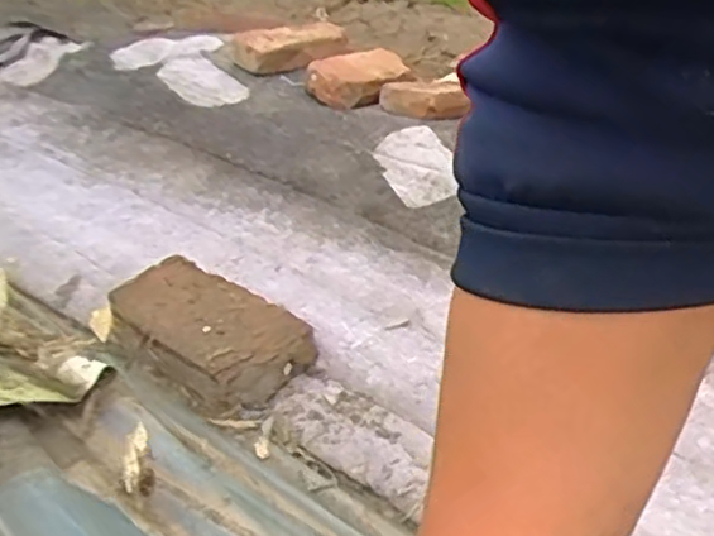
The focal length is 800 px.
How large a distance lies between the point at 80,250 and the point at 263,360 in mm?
394

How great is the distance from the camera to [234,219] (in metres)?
1.153

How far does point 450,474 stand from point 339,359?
617 mm

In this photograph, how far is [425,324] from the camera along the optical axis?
92.7 centimetres

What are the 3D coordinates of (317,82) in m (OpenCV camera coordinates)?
(-0.071, -0.337, 1.468)

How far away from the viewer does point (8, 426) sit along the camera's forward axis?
26.59 inches

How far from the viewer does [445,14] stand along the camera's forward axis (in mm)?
2073

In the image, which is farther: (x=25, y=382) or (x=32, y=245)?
(x=32, y=245)

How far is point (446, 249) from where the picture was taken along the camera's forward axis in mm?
1063

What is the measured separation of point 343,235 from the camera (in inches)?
43.00

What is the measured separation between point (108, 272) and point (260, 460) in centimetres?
38.6

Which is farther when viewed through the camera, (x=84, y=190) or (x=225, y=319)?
(x=84, y=190)

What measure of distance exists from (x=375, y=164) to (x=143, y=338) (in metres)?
0.504

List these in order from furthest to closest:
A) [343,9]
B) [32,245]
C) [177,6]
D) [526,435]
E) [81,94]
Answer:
[177,6]
[343,9]
[81,94]
[32,245]
[526,435]

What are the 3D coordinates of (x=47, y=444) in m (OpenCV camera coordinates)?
(-0.258, 0.147, 0.682)

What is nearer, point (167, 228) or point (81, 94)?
point (167, 228)

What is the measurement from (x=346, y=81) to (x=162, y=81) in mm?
364

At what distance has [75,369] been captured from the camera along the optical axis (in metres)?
0.772

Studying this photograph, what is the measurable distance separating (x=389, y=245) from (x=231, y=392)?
0.349m

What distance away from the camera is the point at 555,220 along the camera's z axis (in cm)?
22.4

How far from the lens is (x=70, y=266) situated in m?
1.048

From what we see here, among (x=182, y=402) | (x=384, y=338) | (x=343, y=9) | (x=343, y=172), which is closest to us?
(x=182, y=402)

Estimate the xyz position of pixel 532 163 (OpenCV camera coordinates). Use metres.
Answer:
(0.049, -0.029, 0.222)
